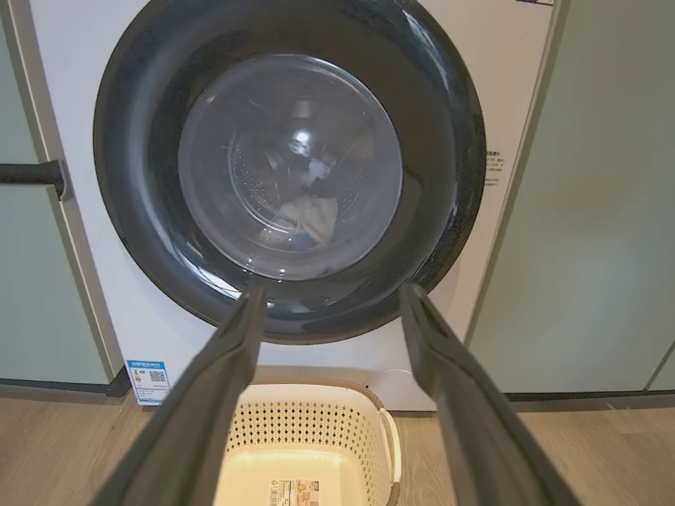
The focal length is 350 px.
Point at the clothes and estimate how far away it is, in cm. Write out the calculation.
Pixel: (308, 215)
Opposite edges: (275, 220), (334, 226)
Span in the image = √((334 - 275)² + (226 - 220)²) = 59 px
Real span ≈ 8.7 cm
Depth = focal length · real span / span in the image = 350 · 8.7 / 59 = 51.6 cm
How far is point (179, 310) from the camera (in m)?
0.550
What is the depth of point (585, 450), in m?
0.635
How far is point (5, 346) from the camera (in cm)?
59.6
